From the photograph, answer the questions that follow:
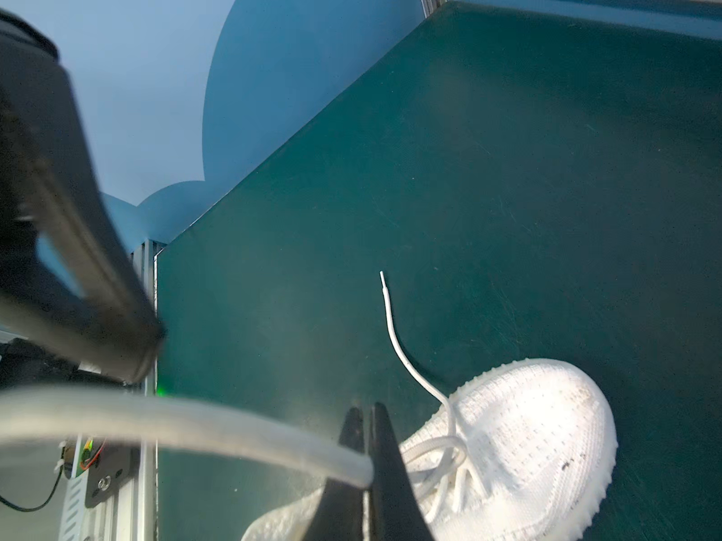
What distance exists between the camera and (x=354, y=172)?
42.8 centimetres

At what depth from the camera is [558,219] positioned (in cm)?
27.4

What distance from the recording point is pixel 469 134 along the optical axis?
36.5 cm

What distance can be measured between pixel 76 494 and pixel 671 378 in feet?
1.987

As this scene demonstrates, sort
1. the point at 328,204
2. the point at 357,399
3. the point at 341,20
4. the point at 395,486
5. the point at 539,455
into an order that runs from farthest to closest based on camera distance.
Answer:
the point at 341,20 > the point at 328,204 > the point at 357,399 > the point at 539,455 > the point at 395,486

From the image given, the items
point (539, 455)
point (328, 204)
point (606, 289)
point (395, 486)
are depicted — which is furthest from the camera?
point (328, 204)

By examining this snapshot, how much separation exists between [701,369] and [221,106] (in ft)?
2.132

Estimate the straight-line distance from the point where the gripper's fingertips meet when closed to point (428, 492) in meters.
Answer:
0.123

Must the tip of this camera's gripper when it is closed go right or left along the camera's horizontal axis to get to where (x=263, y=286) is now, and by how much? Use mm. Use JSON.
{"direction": "left", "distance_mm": 129}

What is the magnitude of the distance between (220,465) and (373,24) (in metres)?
0.656

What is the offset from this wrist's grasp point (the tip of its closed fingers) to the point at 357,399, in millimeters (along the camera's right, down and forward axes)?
(-2, 65, 188)

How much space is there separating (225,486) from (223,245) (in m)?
0.311

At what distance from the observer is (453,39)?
0.468 meters

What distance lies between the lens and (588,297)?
23.9 centimetres

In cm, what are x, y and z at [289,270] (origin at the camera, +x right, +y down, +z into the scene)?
(-9.3, -0.2, 39.8)

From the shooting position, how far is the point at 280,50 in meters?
0.495

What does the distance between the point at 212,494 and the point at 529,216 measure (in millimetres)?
398

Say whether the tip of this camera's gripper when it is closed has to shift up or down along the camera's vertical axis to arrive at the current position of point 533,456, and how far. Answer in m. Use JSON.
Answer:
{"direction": "down", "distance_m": 0.061}

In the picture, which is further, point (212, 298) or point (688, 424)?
point (212, 298)

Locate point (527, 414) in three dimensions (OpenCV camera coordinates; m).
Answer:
(0.107, 0.085, 0.202)

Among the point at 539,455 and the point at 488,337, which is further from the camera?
the point at 488,337

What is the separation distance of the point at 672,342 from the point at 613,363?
0.037 meters

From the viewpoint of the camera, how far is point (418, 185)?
0.364 metres

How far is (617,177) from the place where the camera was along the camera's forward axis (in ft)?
0.876

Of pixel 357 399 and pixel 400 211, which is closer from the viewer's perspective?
pixel 357 399

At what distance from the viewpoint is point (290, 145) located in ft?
1.765

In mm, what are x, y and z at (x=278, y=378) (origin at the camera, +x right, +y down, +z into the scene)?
(-89, 107, 334)
